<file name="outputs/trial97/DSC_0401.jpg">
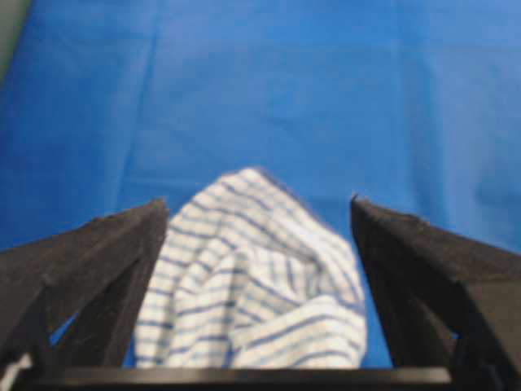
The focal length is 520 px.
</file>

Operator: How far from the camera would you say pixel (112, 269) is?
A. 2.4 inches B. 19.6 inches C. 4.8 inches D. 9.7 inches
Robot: C. 4.8 inches
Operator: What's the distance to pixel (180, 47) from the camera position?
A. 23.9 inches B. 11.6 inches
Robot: A. 23.9 inches
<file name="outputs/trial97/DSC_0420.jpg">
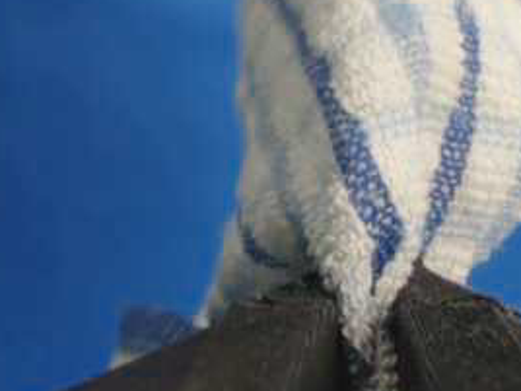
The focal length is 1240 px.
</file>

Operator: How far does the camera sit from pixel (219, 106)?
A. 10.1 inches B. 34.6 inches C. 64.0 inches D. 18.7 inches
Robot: D. 18.7 inches
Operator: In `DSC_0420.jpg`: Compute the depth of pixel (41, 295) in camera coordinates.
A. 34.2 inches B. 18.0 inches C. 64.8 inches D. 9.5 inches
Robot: B. 18.0 inches
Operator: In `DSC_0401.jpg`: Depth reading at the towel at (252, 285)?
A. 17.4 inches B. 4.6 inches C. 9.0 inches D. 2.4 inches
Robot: A. 17.4 inches
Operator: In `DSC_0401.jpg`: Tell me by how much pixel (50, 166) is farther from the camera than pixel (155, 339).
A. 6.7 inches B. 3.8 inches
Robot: B. 3.8 inches
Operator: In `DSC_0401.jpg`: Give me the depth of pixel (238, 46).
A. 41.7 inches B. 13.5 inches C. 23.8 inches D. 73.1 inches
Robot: C. 23.8 inches
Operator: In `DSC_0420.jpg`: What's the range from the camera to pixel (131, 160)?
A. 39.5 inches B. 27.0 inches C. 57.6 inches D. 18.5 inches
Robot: D. 18.5 inches
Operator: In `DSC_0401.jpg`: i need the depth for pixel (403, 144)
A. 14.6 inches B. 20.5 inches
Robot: B. 20.5 inches
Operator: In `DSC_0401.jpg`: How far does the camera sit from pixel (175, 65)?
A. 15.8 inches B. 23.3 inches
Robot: B. 23.3 inches
